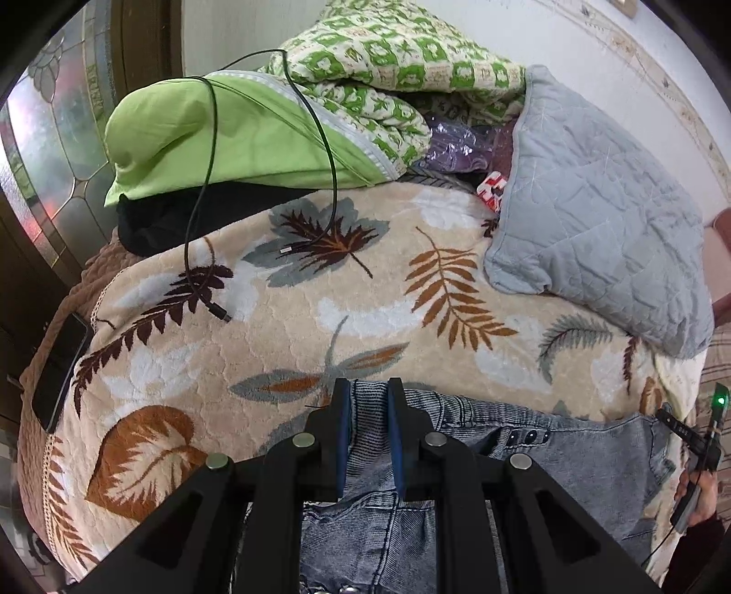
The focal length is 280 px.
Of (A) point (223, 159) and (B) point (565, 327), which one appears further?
(B) point (565, 327)

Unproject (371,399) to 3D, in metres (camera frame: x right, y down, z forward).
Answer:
(0.003, 0.037, 0.119)

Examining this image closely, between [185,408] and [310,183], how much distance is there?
0.864 feet

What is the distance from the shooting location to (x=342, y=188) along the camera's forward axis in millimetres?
336

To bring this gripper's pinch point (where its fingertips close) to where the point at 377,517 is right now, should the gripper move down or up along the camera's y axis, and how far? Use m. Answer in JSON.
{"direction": "down", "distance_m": 0.122}

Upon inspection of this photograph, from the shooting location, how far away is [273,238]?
29.0cm

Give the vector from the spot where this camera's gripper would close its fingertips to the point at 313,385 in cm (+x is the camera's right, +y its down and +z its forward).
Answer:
(-4.4, 2.7, 10.7)

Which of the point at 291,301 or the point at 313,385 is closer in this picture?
the point at 313,385

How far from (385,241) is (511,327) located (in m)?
0.19

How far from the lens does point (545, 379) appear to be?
288 millimetres

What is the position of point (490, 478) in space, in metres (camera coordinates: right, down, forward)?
(0.036, 0.047, 0.065)

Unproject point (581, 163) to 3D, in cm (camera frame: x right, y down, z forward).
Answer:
(32.0, -22.2, 27.4)

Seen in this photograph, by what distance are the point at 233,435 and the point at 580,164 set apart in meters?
0.54

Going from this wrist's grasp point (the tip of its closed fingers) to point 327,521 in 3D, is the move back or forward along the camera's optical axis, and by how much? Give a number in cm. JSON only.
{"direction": "forward", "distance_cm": 4.2}

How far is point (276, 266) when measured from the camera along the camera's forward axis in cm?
29.2

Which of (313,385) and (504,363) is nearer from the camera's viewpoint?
(313,385)

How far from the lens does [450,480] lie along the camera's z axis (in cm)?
6.0

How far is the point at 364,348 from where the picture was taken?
0.863 feet

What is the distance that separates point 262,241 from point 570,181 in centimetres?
40.9

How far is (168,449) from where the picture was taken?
0.561 feet

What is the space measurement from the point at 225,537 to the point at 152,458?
0.642 feet

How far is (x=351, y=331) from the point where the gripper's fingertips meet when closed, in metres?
0.14

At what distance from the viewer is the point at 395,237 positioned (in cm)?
34.1

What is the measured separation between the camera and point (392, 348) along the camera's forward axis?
0.873ft

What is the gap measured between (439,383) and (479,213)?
28.8 cm
